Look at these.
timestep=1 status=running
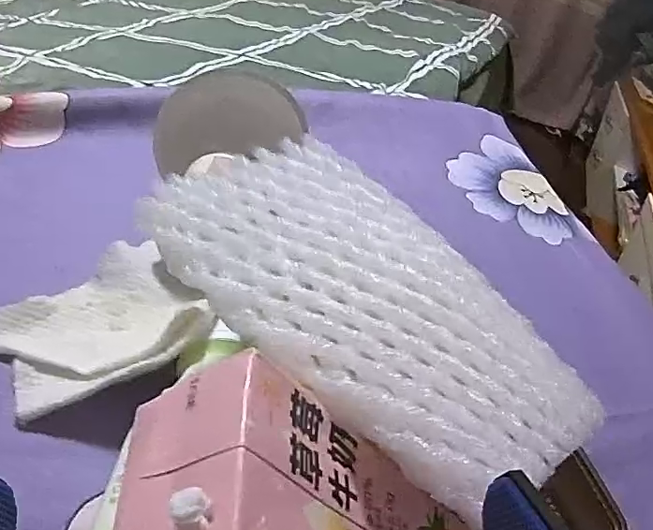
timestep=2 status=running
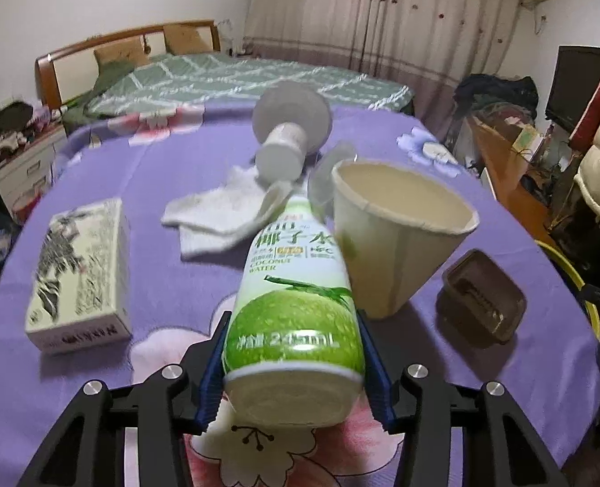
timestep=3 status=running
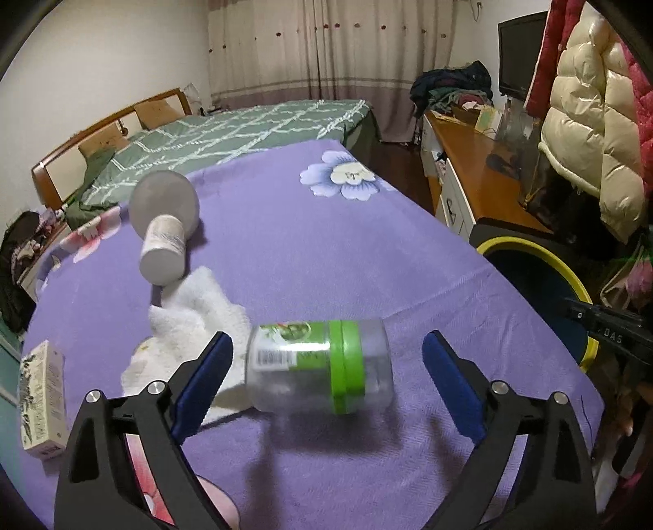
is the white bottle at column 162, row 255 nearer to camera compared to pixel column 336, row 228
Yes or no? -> yes
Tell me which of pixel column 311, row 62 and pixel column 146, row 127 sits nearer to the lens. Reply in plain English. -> It's pixel column 146, row 127.
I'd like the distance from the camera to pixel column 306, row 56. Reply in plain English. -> Maybe 207.6 cm.
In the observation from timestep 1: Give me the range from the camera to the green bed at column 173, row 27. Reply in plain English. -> Approximately 132.3 cm.
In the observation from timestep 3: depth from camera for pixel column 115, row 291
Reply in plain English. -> I'd estimate 21.4 cm.
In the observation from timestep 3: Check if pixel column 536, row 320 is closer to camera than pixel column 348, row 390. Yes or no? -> no
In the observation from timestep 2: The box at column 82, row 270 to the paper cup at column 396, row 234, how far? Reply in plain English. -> It's about 18.6 cm.
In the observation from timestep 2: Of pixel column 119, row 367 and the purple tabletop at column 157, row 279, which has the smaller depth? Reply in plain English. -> Pixel column 119, row 367, by the look of it.
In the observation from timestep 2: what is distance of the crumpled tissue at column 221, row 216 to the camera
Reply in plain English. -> Depth: 22.3 cm.
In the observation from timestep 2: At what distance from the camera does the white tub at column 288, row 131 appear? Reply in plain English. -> I'd estimate 27.3 cm.
